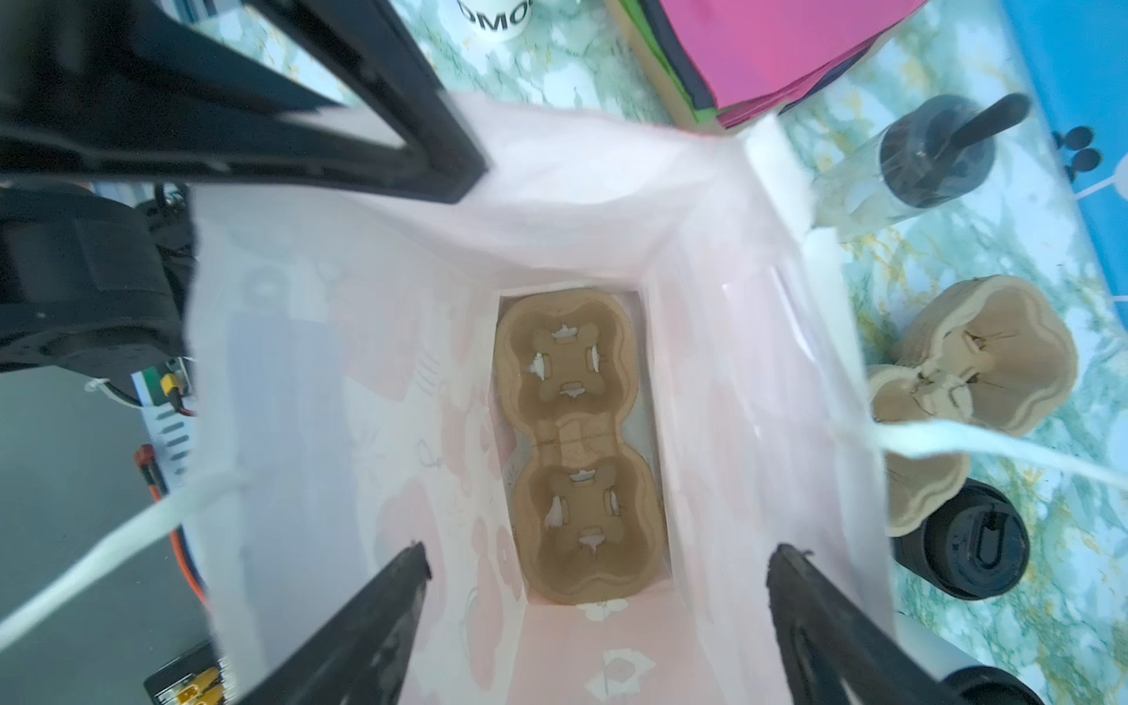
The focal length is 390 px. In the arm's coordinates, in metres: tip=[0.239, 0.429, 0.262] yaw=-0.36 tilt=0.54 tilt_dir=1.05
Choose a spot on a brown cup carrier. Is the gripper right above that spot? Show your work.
Brown cup carrier: pixel (577, 445)
Going straight down, the gripper lands at: (564, 429)
Offset right in the picture ≈ 0.010 m
Offset up in the picture ≈ -0.011 m
Picture right, in the arm's axes = (cos(yaw), sin(yaw)) = (cos(-0.36), sin(-0.36)) = (0.936, -0.352)
Picture up, in the arm's axes = (-sin(yaw), cos(yaw)) = (0.352, 0.936)
Move = offset right × picture right + offset up × picture up = 0.010 × (0.936, -0.352) + (-0.011) × (0.352, 0.936) = (0.005, -0.014) m
New position = tip + move = (0.239, 0.429) + (0.005, -0.014) = (0.244, 0.415) m
Distance to move = √(0.005² + (-0.014)²) = 0.015 m
Lined up (within 0.02 m)? 0.015 < 0.02, so yes
